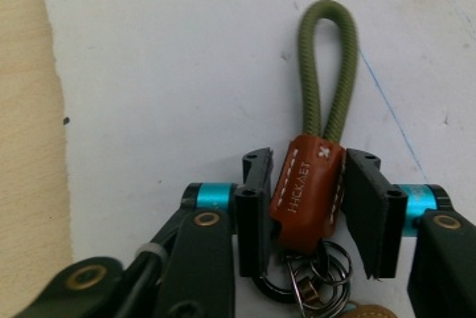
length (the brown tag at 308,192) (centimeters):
4
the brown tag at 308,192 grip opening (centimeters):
2
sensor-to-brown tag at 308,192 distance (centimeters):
9
